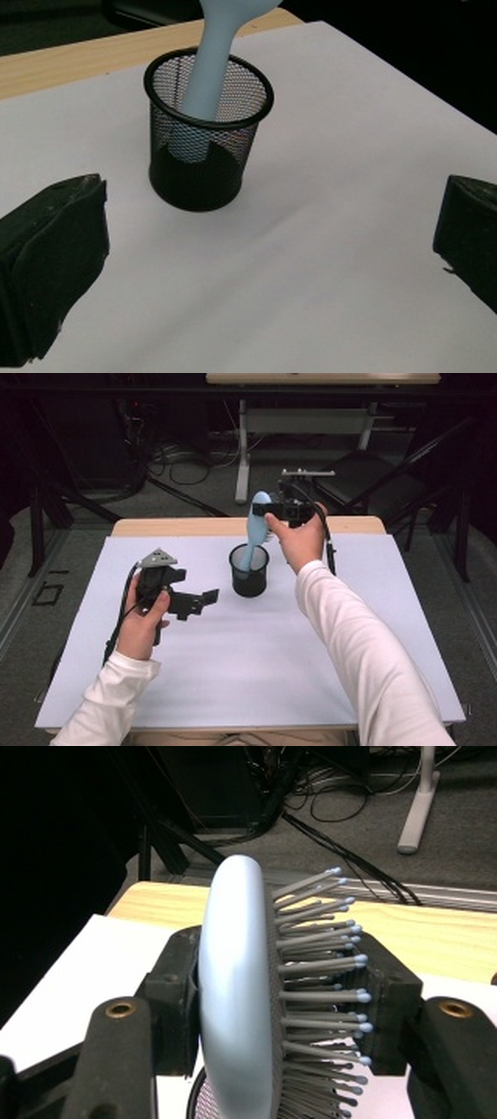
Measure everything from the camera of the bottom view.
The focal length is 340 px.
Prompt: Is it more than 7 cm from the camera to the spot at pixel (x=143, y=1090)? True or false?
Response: false

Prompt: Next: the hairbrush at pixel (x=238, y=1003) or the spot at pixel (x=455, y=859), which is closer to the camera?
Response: the hairbrush at pixel (x=238, y=1003)

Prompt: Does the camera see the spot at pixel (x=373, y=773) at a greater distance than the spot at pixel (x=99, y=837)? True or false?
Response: true

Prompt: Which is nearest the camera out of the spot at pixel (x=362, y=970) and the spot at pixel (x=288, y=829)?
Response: the spot at pixel (x=362, y=970)

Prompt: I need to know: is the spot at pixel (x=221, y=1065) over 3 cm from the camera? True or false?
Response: true

